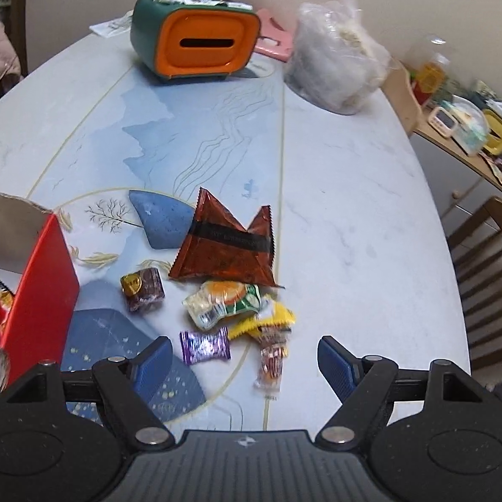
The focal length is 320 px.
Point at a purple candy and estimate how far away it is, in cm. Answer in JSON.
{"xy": [198, 346], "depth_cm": 26.2}
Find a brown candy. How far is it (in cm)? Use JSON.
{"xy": [217, 249], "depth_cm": 27.7}
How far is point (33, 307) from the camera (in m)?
0.161
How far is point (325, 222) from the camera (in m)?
0.393
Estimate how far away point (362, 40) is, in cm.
46.0
